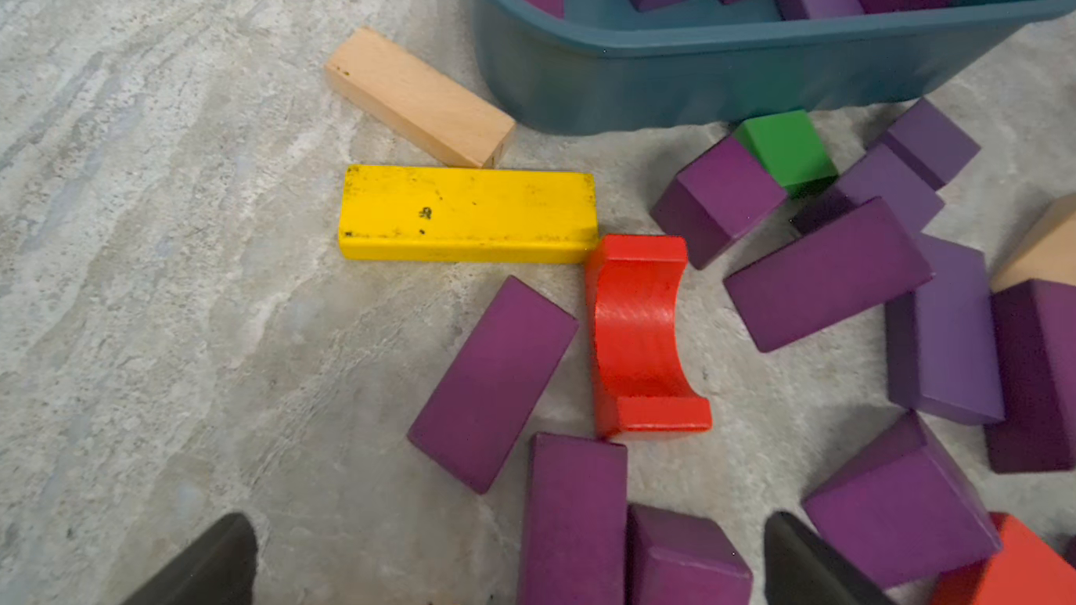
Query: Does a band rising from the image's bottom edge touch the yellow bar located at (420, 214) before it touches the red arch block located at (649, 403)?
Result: no
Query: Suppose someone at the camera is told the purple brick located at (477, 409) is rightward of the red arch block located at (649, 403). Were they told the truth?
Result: no
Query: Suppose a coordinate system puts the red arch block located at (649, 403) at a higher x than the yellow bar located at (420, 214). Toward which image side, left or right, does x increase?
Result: right
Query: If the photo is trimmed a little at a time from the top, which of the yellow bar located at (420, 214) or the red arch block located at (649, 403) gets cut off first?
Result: the yellow bar
